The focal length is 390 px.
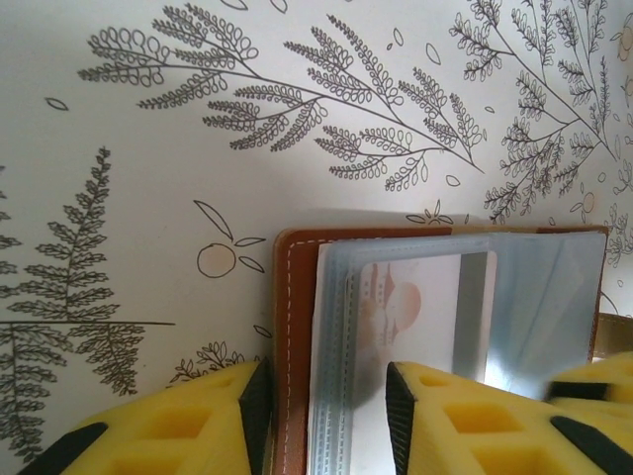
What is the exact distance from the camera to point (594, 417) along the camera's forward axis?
0.091 meters

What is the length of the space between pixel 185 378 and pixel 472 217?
0.098 meters

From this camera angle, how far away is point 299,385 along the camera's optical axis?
9.1 cm

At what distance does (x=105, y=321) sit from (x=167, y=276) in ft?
0.047

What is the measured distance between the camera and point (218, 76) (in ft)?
0.261

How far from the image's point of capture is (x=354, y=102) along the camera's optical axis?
0.097 meters

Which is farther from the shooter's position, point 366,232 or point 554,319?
point 554,319

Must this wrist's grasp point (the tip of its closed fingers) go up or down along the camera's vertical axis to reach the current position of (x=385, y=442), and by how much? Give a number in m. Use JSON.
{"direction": "down", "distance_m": 0.021}

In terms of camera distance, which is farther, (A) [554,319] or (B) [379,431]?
(A) [554,319]

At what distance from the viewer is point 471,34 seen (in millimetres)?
114

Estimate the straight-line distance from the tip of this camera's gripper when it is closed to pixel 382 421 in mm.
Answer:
22

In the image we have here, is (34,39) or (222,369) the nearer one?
(34,39)

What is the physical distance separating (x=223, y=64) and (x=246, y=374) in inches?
2.56

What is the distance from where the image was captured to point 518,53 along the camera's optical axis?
12.7 cm

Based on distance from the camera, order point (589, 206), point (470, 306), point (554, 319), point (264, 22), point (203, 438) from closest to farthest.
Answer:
point (203, 438) < point (264, 22) < point (470, 306) < point (554, 319) < point (589, 206)

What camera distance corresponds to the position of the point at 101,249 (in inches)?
2.89

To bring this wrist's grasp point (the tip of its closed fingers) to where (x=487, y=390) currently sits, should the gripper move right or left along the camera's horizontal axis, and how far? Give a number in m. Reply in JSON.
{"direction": "right", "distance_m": 0.030}

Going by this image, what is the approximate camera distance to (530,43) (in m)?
0.129

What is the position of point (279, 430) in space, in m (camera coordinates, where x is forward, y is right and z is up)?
(0.092, -0.010, -0.046)

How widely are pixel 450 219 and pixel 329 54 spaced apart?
6.2 centimetres

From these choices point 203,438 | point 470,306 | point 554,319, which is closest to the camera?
point 203,438

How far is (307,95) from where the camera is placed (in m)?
0.090

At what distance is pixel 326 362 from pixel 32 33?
0.280 feet

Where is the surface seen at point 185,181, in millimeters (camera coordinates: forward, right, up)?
(79, -28, 12)

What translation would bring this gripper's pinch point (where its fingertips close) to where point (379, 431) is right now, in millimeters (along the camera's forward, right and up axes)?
(8, 14, -17)

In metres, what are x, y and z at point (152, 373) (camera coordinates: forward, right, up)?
(0.082, -0.036, -0.029)

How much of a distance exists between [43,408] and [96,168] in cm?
4.6
